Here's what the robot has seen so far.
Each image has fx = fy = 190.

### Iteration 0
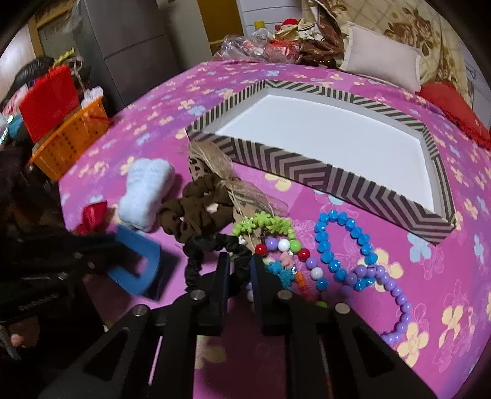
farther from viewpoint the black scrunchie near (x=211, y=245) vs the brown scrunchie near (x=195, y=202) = The brown scrunchie.

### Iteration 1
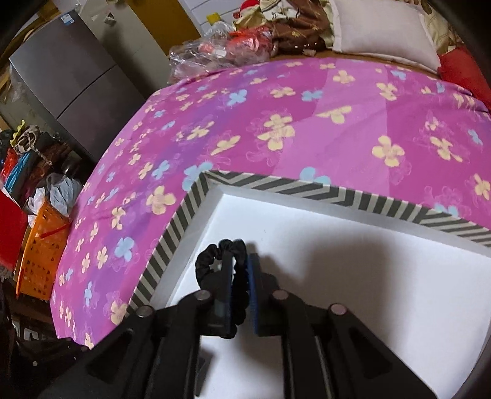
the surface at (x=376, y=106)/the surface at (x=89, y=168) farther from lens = The surface at (x=89, y=168).
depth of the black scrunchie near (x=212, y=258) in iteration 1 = 0.140 m.
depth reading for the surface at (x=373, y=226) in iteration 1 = 0.113 m.
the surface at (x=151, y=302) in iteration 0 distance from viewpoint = 0.138 m.
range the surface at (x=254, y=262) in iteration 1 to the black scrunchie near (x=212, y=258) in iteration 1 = 0.042 m.
